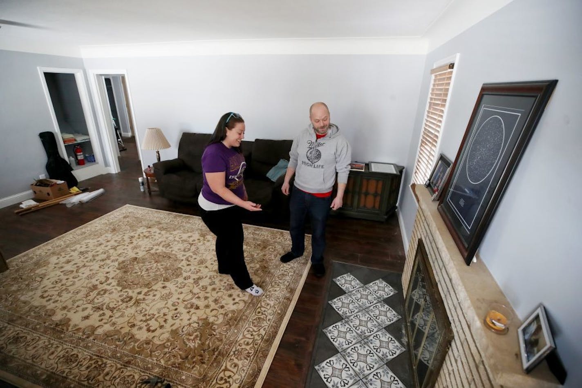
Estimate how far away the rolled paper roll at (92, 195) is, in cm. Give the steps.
Endpoints: (80, 201), (104, 189)
True span ≈ 43.0 cm
Span in pixels = √((104 - 80)² + (201 - 189)²) = 27 px
Focal length ≈ 260 px
Distance from the camera = focal length × true span / span in pixels = 260 × 43.0 / 27 = 414.1 cm
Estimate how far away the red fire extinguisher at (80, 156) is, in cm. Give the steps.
Endpoints: (76, 145), (82, 165)
True span ≈ 39.2 cm
Span in pixels = √((82 - 76)² + (165 - 145)²) = 21 px
Distance from the camera = focal length × true span / span in pixels = 260 × 39.2 / 21 = 485.3 cm
